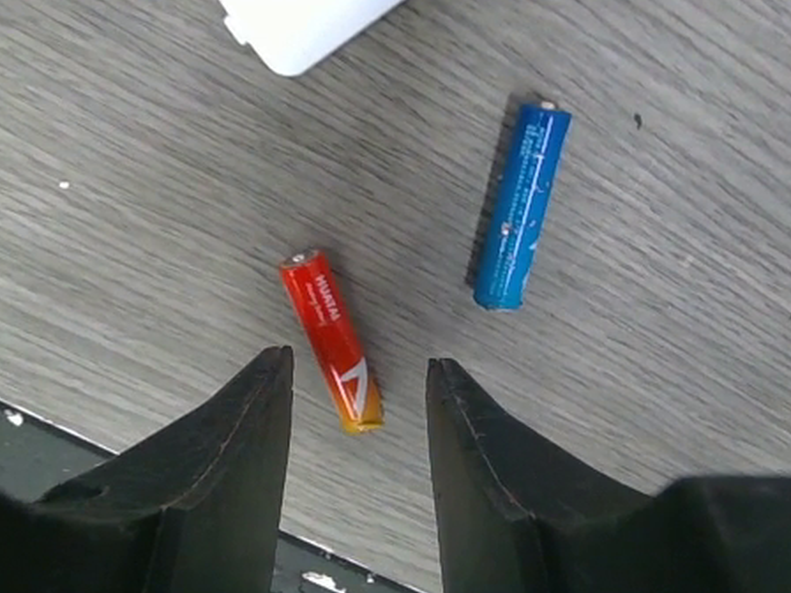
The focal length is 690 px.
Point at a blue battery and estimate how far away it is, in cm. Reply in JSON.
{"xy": [519, 203], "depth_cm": 13.8}
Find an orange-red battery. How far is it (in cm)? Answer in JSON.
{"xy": [331, 341], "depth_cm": 14.9}
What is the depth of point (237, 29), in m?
0.132
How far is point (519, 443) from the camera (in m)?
0.095
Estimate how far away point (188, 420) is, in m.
0.103
